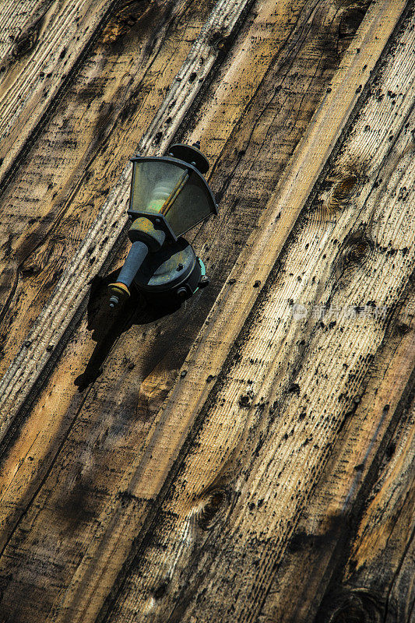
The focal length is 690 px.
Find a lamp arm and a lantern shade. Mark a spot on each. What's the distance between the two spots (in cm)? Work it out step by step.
Lamp arm: pixel (128, 272), depth ≈ 108.8 cm
Lantern shade: pixel (170, 192), depth ≈ 110.6 cm
Difference across the image ≈ 14.6 cm
Depth difference = 110.6 - 108.8 = 1.8 cm
Total distance = sqrt(difference across the image^2 + depth difference^2) = sqrt(14.6^2 + 1.8^2) = 14.7 cm
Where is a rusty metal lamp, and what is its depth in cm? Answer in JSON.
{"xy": [165, 225], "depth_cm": 110.3}
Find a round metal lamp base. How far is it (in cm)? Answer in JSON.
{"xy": [171, 273], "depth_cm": 115.3}
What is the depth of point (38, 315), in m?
1.25
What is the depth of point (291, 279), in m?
1.17
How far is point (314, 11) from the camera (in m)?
1.39
